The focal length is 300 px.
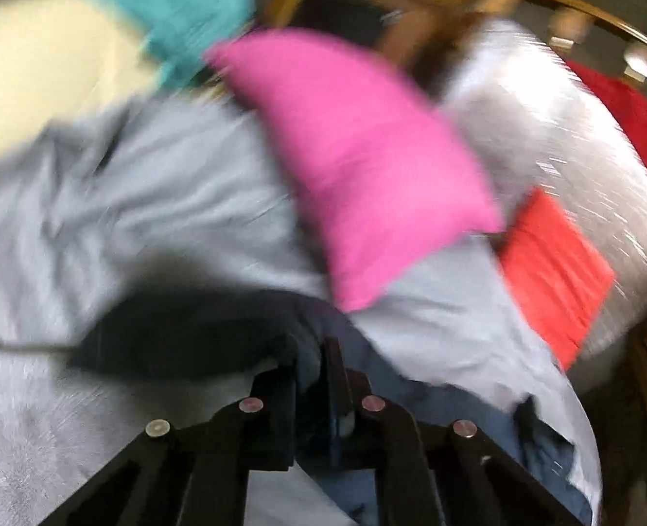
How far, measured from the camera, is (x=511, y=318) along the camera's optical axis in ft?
1.49

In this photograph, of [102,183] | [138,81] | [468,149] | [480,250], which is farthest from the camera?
[468,149]

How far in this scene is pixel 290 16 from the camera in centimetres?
57.2

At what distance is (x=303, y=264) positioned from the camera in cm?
32.1

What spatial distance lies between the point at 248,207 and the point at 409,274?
0.708 feet

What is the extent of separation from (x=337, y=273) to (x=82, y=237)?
0.748 feet

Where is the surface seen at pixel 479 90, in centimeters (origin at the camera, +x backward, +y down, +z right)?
(-61.2, -45.0, 41.3)

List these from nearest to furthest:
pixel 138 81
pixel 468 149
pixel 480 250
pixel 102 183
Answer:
1. pixel 102 183
2. pixel 138 81
3. pixel 480 250
4. pixel 468 149

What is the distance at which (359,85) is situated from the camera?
276 mm

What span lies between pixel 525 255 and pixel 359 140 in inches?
22.72

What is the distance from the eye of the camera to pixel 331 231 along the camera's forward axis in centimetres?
25.0

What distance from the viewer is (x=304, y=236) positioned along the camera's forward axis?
1.107 ft

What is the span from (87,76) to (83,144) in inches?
3.96

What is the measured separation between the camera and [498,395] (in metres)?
0.35

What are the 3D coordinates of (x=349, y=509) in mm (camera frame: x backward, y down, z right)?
(-106, 116, 15)

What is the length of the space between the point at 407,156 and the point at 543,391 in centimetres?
47.5

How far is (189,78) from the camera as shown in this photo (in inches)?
12.71

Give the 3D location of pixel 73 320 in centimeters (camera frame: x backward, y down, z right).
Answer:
(-15.8, 4.1, -18.1)

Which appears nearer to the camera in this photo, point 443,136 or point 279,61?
point 279,61

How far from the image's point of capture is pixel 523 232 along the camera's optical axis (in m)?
0.62

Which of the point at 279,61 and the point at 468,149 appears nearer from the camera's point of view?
the point at 279,61

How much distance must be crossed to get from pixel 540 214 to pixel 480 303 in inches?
16.88

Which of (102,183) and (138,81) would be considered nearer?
(102,183)
